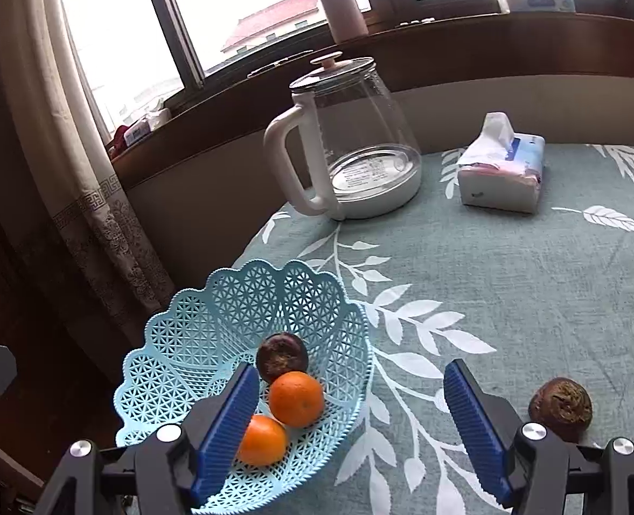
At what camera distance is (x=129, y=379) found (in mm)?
241

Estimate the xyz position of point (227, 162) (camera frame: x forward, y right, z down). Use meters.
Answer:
(0.731, -0.211, -0.221)

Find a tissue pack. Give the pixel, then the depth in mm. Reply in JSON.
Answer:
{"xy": [503, 169], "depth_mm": 306}

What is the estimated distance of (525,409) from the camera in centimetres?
16.5

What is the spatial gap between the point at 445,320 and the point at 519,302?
64 millimetres

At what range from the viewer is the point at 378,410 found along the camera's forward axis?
0.209 metres

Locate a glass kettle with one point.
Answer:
[355,140]

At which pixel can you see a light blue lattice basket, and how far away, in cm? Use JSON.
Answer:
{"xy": [225, 312], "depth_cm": 30.5}

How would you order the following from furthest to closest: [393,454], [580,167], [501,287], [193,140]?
[193,140], [580,167], [501,287], [393,454]

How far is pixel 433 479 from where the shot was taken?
0.156 m

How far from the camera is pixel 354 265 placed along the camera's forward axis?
341mm

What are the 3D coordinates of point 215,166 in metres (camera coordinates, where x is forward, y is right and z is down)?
(0.747, -0.245, -0.218)

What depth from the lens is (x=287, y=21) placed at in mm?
634

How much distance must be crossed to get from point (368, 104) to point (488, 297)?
0.839 ft

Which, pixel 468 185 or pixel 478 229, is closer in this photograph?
pixel 478 229

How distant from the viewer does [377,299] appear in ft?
0.958

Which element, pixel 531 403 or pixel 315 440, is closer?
pixel 531 403

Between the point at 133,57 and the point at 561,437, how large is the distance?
1216 mm

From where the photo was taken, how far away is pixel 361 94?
0.351 m

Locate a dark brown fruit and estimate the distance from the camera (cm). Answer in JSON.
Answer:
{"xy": [280, 355], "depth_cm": 24.5}

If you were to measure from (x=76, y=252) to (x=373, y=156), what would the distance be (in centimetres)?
98.2
